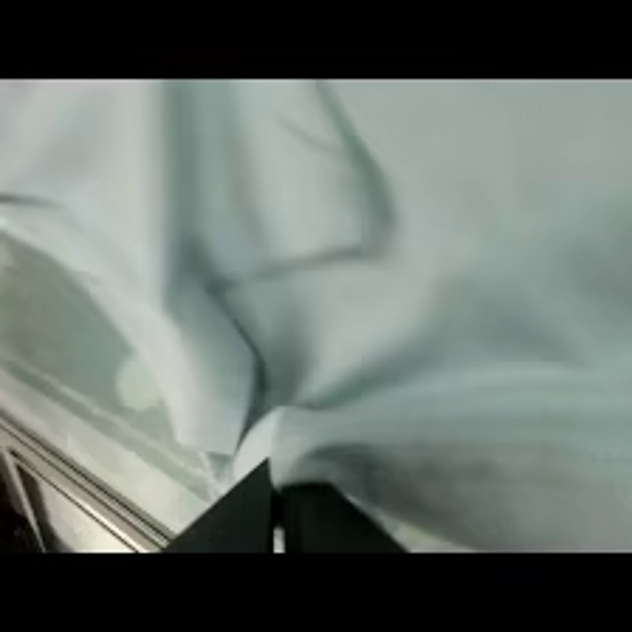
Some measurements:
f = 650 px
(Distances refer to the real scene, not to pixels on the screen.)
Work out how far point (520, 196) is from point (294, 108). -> 7.5 centimeters.
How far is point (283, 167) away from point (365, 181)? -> 3.3 centimeters.
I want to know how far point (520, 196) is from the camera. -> 16.3 centimeters.
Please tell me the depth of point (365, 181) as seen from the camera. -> 19.4 centimeters.
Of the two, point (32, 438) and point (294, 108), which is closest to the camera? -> Point (294, 108).
